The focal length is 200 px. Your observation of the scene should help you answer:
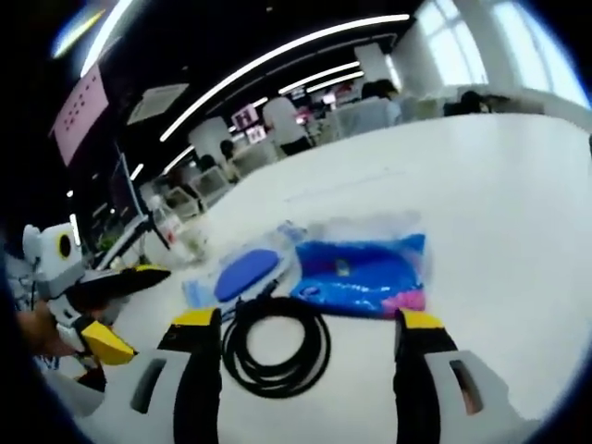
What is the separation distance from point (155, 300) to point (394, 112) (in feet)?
5.939

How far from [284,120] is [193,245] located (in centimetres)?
257.8

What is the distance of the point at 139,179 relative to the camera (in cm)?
388.8

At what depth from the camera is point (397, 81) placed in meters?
3.572

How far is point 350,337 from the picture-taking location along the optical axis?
14.7cm

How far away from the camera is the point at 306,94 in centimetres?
277.5

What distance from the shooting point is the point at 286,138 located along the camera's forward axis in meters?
2.594

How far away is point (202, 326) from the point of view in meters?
0.074

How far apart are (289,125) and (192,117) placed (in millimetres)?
3584

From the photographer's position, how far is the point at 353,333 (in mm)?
148

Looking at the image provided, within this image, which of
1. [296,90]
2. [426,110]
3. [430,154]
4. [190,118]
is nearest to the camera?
[430,154]

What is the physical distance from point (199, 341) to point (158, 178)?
598.5 centimetres

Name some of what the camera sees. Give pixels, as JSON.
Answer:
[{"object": "coiled black cable", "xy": [275, 344]}]

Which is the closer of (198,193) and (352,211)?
(352,211)

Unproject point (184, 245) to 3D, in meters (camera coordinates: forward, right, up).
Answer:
(0.365, -0.261, -0.044)

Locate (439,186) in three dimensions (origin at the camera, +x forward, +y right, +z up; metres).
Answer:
(0.268, 0.225, 0.065)

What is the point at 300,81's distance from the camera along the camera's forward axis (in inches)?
176.74

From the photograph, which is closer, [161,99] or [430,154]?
[430,154]
